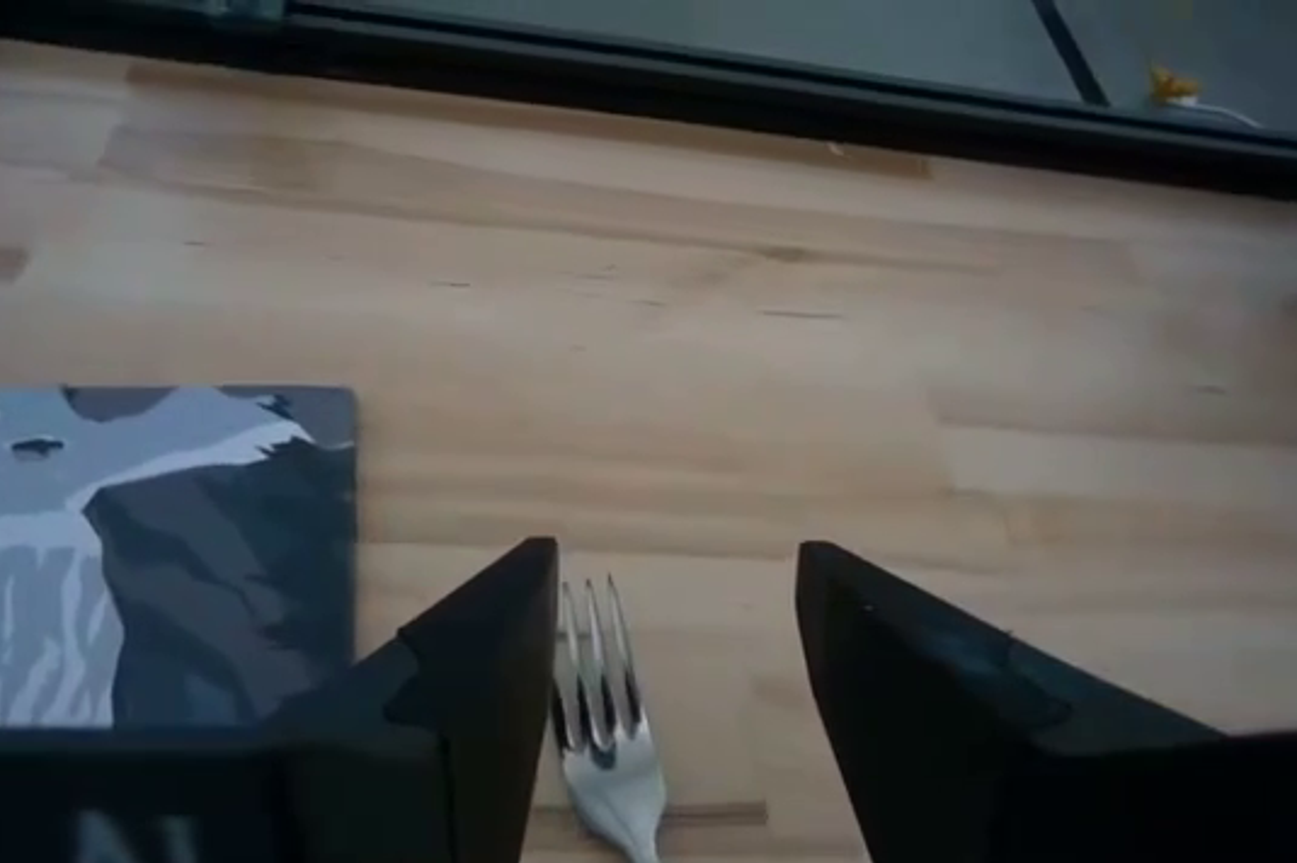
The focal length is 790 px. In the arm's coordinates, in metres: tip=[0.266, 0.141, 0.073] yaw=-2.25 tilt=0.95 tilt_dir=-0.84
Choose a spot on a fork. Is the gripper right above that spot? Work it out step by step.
Fork: pixel (592, 667)
Where the gripper would land: (585, 722)
Gap right in the image ≈ 0.002 m
Gap up in the image ≈ 0.013 m
Image right, in the arm's axes = (cos(yaw), sin(yaw)) = (cos(-2.25), sin(-2.25)) = (-0.628, -0.778)
Image up, in the arm's axes = (-sin(yaw), cos(yaw)) = (0.778, -0.628)
Move = gap right × image right + gap up × image up = 0.002 × (-0.628, -0.778) + 0.013 × (0.778, -0.628) = (0.009, -0.010) m
Goal = tip + move = (0.266, 0.141) + (0.009, -0.010) = (0.275, 0.131) m
Length of the move = √(0.009² + (-0.010)²) = 0.013 m
Lined up (within 0.02 m)? 0.013 < 0.02, so yes
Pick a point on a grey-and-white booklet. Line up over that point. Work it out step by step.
Grey-and-white booklet: pixel (66, 546)
Where the gripper would land: (585, 722)
Gap right in the image ≈ -0.116 m
Gap up in the image ≈ 0.030 m
Image right, in the arm's axes = (cos(yaw), sin(yaw)) = (cos(-2.25), sin(-2.25)) = (-0.628, -0.778)
Image up, in the arm's axes = (-sin(yaw), cos(yaw)) = (0.778, -0.628)
Move = gap right × image right + gap up × image up = -0.116 × (-0.628, -0.778) + 0.030 × (0.778, -0.628) = (0.096, 0.071) m
Goal = tip + move = (0.266, 0.141) + (0.096, 0.071) = (0.362, 0.212) m
Length of the move = √(0.096² + 0.071²) = 0.119 m
Lined up to begin with (within 0.02 m)? 0.119 ≥ 0.02, so no
